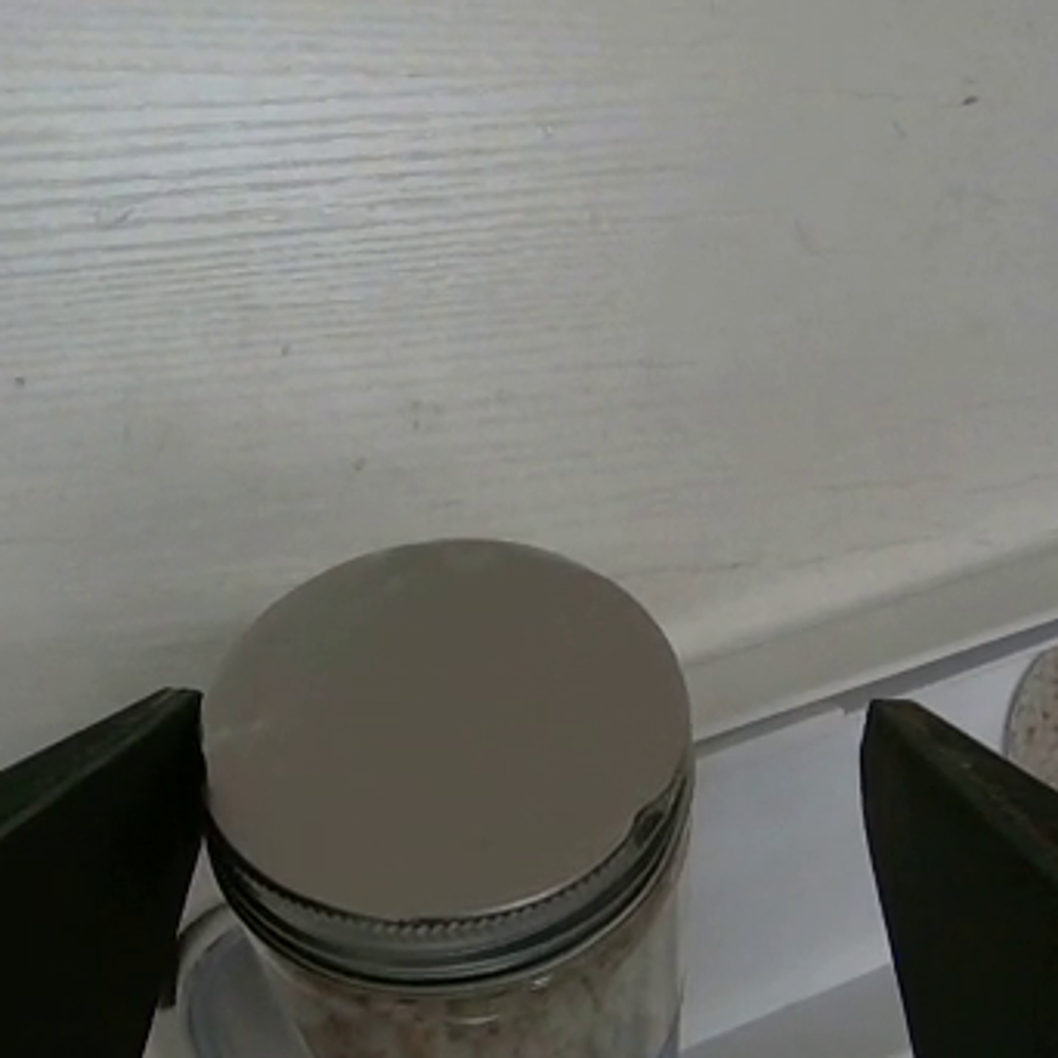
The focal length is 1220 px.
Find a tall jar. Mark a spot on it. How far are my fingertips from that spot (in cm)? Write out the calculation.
Where the fingertips would meet: pixel (530, 723), depth: about 14.9 cm
Tall jar: pixel (450, 731), depth: about 13.5 cm
Forward = object depth - fingertip depth = 13.5 - 14.9 = -1.4 cm
Right of the fingertips: about -0.8 cm
Down from the fingertips: about -0.1 cm
Total distance = sqrt(forward^2 + right^2 + down^2) = sqrt((-1.4)^2 + (-0.8)^2 + (-0.1)^2) = 1.6 cm
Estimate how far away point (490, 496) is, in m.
0.26
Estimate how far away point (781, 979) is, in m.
0.28
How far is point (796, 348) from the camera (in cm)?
27.5
